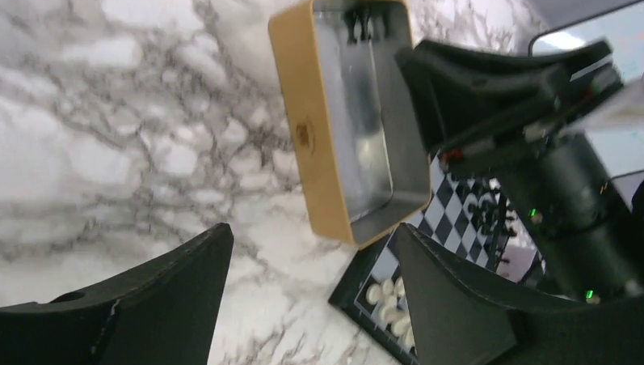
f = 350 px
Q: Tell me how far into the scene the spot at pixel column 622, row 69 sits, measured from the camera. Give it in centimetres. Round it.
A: 55cm
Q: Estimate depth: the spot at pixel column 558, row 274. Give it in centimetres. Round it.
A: 21cm
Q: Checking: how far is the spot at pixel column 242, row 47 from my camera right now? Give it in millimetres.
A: 256mm
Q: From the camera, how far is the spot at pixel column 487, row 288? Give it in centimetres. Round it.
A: 8cm
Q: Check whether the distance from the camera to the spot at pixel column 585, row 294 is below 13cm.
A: Nope
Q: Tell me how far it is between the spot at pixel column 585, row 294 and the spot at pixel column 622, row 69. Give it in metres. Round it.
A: 0.54m
